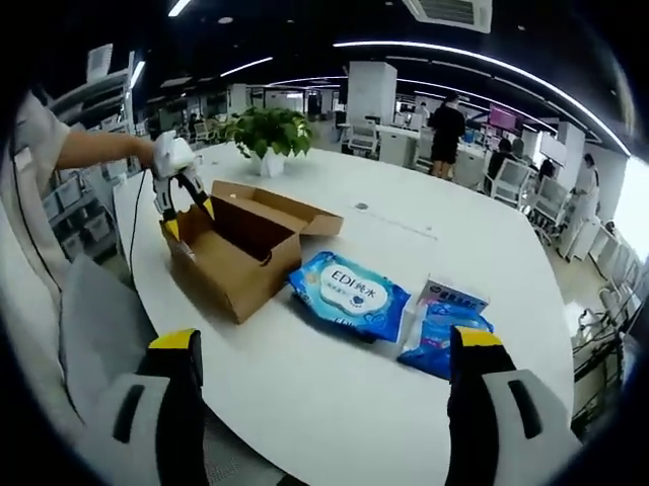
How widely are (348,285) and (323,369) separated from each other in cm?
13.2

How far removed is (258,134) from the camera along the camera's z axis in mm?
692

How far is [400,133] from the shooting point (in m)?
2.707

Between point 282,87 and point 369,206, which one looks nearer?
point 369,206

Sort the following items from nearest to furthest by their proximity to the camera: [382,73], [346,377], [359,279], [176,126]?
1. [346,377]
2. [359,279]
3. [382,73]
4. [176,126]

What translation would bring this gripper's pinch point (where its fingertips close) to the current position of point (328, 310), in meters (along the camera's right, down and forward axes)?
(-0.007, 0.045, 0.162)

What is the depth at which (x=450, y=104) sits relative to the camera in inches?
76.27

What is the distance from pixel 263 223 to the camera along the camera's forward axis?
386 mm

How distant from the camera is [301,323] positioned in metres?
0.304

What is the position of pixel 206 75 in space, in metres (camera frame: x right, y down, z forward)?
(-3.352, -4.646, 3.985)

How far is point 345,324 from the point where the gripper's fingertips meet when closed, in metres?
0.155

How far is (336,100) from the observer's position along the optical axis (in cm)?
506.6

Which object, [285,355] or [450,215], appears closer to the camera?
[285,355]

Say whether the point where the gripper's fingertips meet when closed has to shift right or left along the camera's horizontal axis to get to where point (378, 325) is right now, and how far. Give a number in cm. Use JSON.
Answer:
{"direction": "right", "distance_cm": 6.1}

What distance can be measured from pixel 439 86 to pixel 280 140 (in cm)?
629.6

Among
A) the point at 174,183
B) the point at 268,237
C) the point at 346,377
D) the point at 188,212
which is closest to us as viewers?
the point at 346,377

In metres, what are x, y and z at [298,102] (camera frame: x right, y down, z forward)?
(-0.755, -3.926, 5.200)

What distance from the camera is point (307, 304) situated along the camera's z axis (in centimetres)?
29.7

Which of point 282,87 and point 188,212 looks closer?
point 188,212

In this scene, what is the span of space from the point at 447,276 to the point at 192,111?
22.322 feet

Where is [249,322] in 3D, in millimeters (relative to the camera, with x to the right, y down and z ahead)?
(-116, 128, 298)

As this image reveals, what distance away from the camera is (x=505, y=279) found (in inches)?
14.53

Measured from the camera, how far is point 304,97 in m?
5.154

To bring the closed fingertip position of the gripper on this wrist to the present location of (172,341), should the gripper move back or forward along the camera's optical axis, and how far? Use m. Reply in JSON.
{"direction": "back", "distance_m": 0.049}

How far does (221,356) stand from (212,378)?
3.7 cm

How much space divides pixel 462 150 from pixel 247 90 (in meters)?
5.885

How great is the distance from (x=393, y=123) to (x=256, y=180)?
213.70 inches
